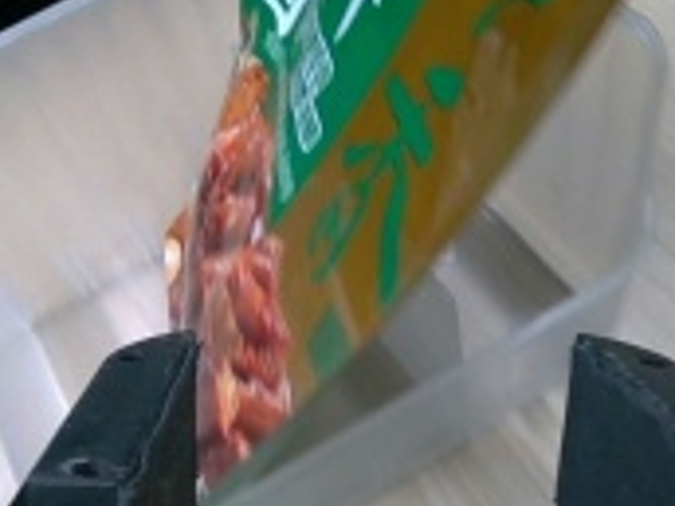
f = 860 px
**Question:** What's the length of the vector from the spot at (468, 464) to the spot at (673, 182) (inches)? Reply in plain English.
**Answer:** Looks like 4.7 inches.

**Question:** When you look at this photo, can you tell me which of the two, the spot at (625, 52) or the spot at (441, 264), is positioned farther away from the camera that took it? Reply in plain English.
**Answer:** I'd go with the spot at (441, 264).

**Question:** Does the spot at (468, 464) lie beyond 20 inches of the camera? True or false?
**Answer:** false

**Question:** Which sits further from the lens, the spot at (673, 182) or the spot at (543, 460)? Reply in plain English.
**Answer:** Looks like the spot at (673, 182).

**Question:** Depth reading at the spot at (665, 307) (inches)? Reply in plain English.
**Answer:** It's roughly 10.0 inches from the lens.

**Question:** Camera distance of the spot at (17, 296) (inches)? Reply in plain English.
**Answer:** The spot at (17, 296) sits about 11.4 inches away.

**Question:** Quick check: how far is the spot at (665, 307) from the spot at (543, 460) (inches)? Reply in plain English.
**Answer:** roughly 2.4 inches

